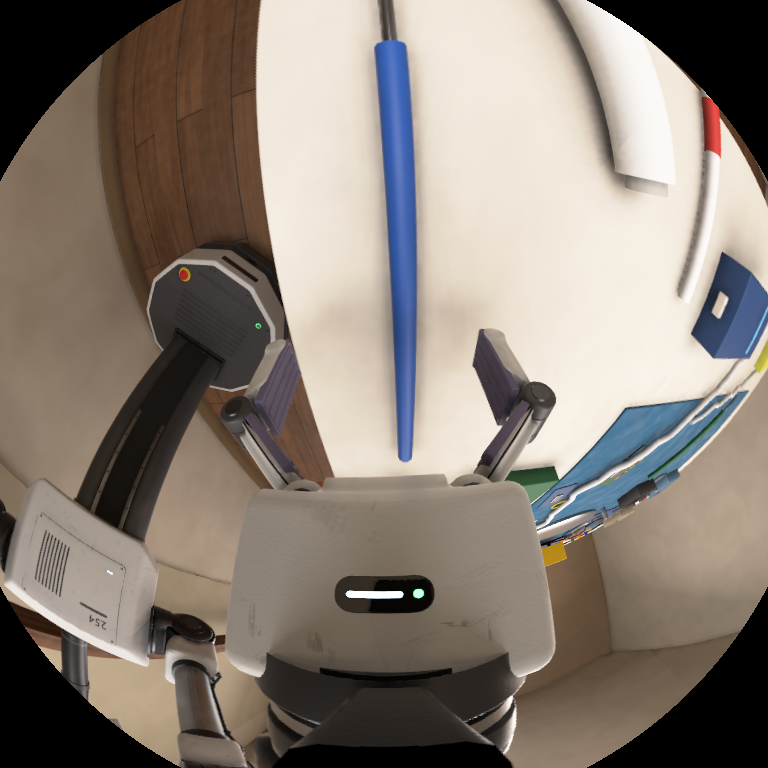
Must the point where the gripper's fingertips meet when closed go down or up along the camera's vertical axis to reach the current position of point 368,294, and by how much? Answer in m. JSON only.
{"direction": "up", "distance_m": 0.039}

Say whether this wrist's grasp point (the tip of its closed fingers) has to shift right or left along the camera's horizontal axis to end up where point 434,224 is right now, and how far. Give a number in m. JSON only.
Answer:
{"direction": "right", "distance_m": 0.028}

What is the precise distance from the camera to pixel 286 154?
0.095 m

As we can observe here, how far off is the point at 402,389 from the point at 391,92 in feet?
0.629

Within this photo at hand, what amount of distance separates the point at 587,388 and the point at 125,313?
1462mm

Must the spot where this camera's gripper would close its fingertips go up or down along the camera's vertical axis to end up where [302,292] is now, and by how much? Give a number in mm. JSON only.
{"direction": "up", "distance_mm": 42}

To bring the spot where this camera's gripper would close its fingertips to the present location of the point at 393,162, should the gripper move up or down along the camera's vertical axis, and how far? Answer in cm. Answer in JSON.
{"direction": "up", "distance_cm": 8.8}

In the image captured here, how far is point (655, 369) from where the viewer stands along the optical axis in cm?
20.2

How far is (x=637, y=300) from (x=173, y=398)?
99.3 centimetres

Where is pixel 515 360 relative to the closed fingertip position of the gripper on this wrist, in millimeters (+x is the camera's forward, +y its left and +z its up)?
(-29, -58, -7)

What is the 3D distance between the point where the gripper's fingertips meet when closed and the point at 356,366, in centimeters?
7.1

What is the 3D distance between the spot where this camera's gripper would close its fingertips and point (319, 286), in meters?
0.064

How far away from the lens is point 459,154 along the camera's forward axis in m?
0.097

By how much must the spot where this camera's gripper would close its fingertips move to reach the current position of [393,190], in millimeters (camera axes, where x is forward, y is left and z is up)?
(-31, -4, 77)

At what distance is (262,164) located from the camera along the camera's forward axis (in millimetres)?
97

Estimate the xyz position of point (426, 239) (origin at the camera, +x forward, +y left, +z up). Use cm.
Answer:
(13.5, -2.5, 8.4)

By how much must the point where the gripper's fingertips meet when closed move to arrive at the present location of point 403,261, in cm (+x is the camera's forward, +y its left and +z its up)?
(-0.5, -1.0, 4.8)

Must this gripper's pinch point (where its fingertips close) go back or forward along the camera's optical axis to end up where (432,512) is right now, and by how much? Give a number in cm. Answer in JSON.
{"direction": "back", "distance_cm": 8.5}

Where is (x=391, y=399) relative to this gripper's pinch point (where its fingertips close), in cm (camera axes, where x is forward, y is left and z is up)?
(9.4, -0.6, -3.1)

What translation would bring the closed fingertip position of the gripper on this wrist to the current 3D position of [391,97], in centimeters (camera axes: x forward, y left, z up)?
(-6.8, -0.3, 11.3)
